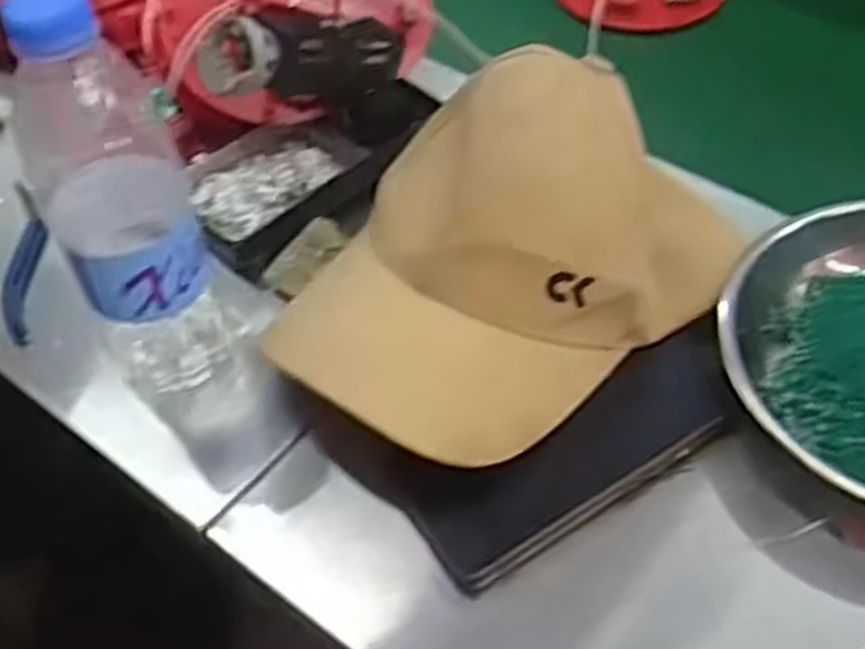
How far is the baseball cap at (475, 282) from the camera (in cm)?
50.5
